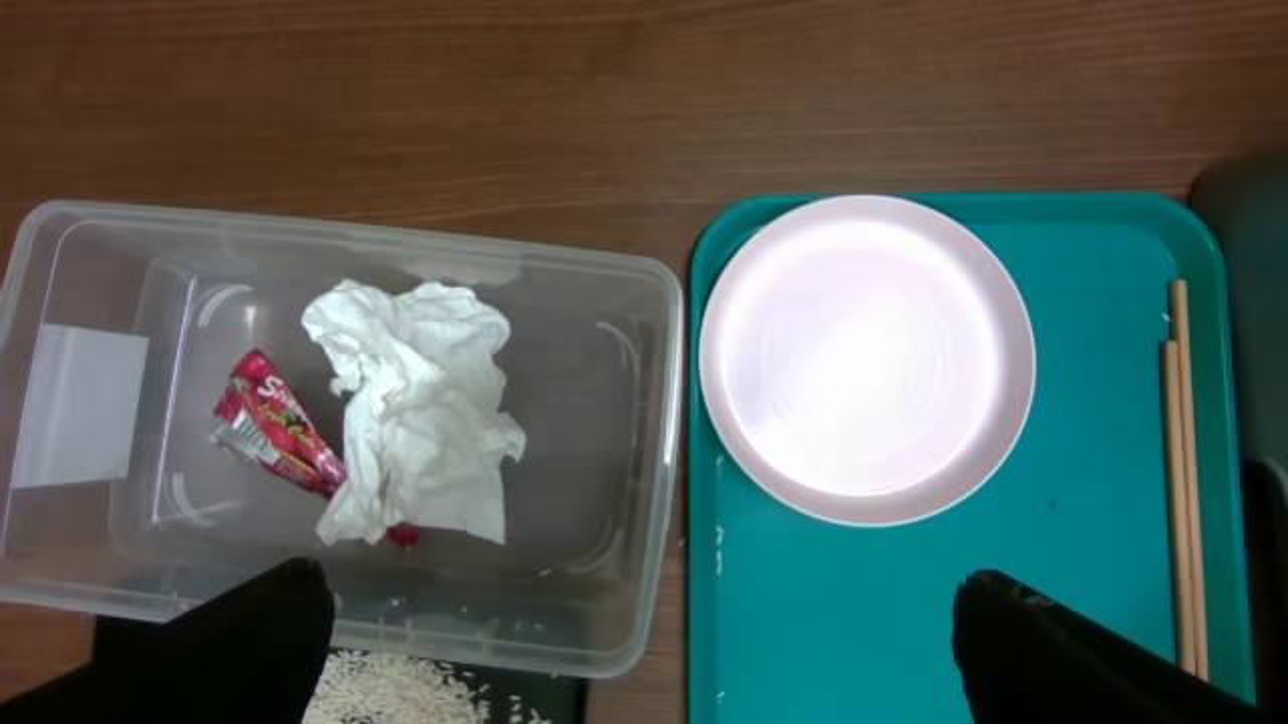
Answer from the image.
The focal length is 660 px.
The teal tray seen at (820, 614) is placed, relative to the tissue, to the right in this shot.
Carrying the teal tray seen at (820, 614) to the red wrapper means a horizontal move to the left in the frame.
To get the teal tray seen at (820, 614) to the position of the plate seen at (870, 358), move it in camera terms 32 millimeters right, 146 millimeters up and 12 millimeters forward.
